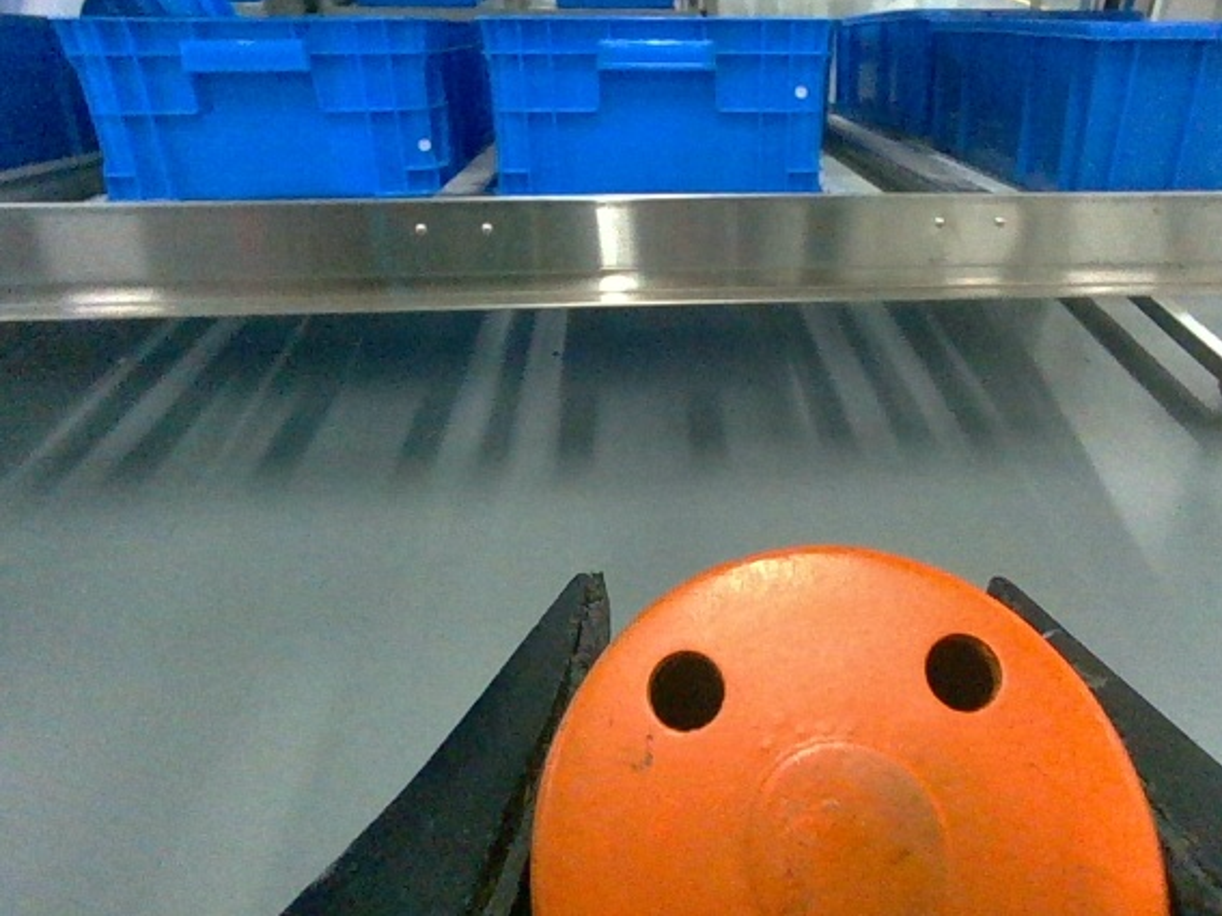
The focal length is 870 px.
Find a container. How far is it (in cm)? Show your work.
Location: (611, 106)
Opposite edges: (494, 104), (822, 104)
Span in the image = 822 - 494 = 328 px
Physical span ~ 29.4 cm
Depth = focal length * physical span / span in the image = 870 * 29.4 / 328 = 78.0 cm
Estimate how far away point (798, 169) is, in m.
0.82
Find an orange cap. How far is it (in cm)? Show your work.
Location: (826, 731)
Opposite edges: (559, 731), (1113, 731)
Span in the image = 1113 - 559 = 554 px
Physical span ~ 4.4 cm
Depth = focal length * physical span / span in the image = 870 * 4.4 / 554 = 6.9 cm
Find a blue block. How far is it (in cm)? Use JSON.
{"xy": [1057, 106], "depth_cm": 86.9}
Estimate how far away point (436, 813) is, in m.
0.06
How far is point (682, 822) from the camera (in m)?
0.06
